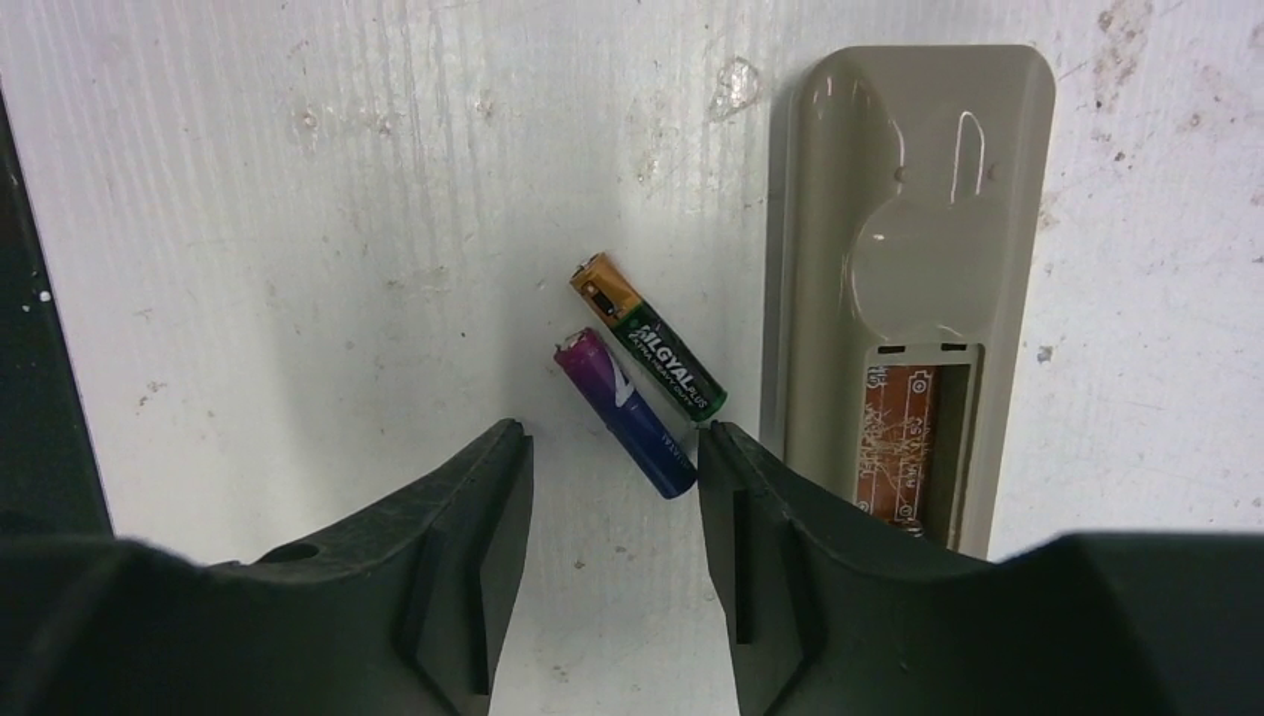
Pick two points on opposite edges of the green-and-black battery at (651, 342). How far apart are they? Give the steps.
Actual size ~ 4.3 cm
Endpoints: (583, 266), (715, 413)
Size in pixels = sqrt((715 - 583)**2 + (413 - 266)**2) = 198 px
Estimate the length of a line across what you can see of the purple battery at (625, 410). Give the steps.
Actual size ~ 4.4 cm
Endpoints: (568, 337), (686, 489)
Size in pixels = sqrt((686 - 568)**2 + (489 - 337)**2) = 192 px
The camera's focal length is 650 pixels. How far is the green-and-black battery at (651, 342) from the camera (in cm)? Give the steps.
Distance = focal length * actual size / size in pixels = 650 * 4.3 / 198 = 14.1 cm
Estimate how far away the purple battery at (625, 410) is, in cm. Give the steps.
Distance = focal length * actual size / size in pixels = 650 * 4.4 / 192 = 14.9 cm
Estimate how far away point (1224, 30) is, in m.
0.133
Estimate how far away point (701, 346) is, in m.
0.147
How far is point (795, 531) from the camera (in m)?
0.084
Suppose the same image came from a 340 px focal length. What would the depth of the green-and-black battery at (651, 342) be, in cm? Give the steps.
Distance = focal length * actual size / size in pixels = 340 * 4.3 / 198 = 7.4 cm
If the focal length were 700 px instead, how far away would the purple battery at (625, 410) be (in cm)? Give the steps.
Distance = focal length * actual size / size in pixels = 700 * 4.4 / 192 = 16.0 cm
